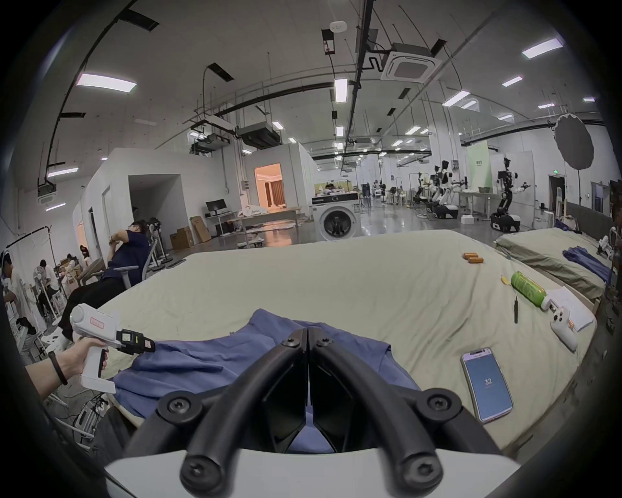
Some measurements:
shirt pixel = (x=208, y=360)
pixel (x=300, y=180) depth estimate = 22 feet
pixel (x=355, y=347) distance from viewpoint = 1 foot
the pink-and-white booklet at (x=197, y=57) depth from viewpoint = pink-and-white booklet not found
